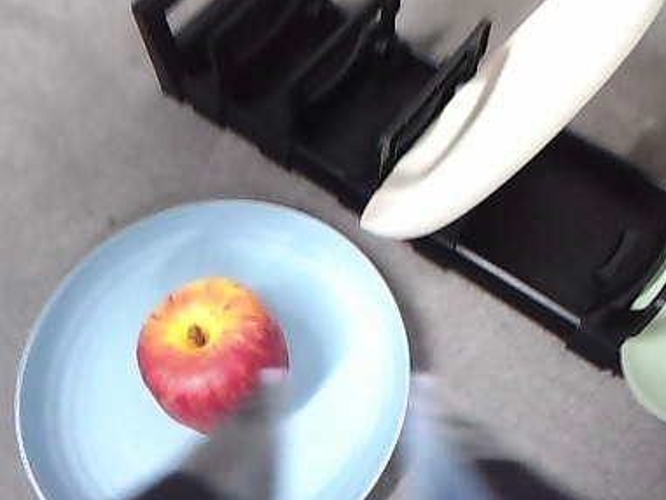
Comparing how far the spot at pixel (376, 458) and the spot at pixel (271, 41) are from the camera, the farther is the spot at pixel (271, 41).
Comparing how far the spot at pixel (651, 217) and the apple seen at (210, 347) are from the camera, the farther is the spot at pixel (651, 217).
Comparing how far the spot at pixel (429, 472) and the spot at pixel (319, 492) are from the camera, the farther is the spot at pixel (319, 492).
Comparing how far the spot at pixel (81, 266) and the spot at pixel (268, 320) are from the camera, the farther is the spot at pixel (81, 266).
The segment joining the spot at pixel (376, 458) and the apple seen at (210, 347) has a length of 99 mm.
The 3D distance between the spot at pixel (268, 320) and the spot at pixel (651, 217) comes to 232 mm.
